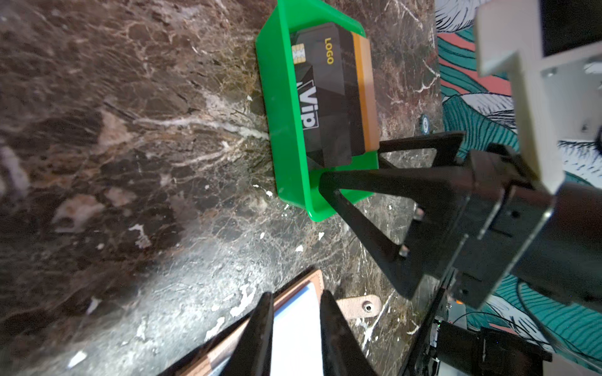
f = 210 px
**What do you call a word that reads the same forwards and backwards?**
A palindrome

**Check whether the distance from the camera to the black VIP card at 325,97 exceeds 30 cm.**
No

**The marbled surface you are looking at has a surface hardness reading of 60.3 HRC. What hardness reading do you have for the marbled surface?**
60.3 HRC

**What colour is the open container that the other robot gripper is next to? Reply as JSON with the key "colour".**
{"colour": "green"}

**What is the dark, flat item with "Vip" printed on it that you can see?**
It is a VIP card.

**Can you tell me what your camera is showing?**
A black robot gripper reaches toward a green container holding a dark VIP card on a dark, marbled surface, with black gripper fingers and a wooden-edged item at the bottom.

